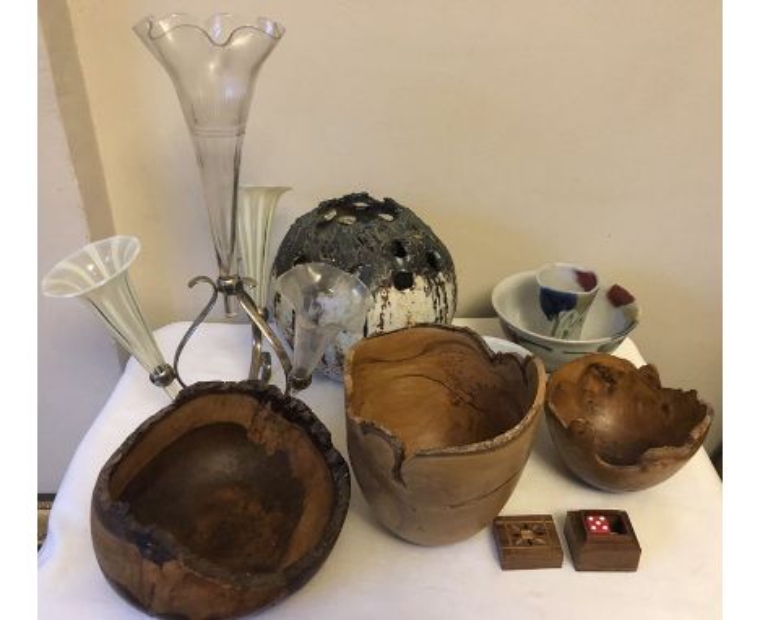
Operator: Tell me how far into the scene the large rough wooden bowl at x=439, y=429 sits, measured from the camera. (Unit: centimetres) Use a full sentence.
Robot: In this image, the depth of the large rough wooden bowl at x=439, y=429 is roughly 76.0 centimetres.
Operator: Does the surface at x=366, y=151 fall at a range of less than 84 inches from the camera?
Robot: Yes
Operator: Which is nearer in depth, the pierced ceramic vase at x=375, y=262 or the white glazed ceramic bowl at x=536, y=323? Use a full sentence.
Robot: Between the pierced ceramic vase at x=375, y=262 and the white glazed ceramic bowl at x=536, y=323, the one that comes first in depth is the pierced ceramic vase.
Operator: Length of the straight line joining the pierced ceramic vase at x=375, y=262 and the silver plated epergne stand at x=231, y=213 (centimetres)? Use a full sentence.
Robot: In the real scene, the pierced ceramic vase at x=375, y=262 and the silver plated epergne stand at x=231, y=213 are separated by 12.5 centimetres, point to point.
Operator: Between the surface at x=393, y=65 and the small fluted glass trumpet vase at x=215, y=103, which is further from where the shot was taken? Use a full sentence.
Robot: Depth comparison of the small fluted glass trumpet vase at x=215, y=103 and the surface at x=393, y=65: the farther is the surface at x=393, y=65.
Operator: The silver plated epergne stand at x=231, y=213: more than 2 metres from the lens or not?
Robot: No
